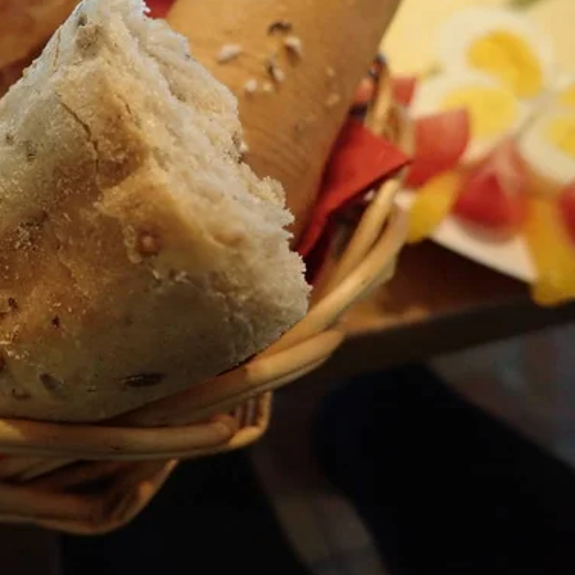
The distance from the baguette located at (58, 248) to the red napkin located at (346, 187) is 124 mm.
From the camera's viewpoint, the farther of the red napkin located at (346, 187) and the baguette located at (58, 248) is the red napkin.
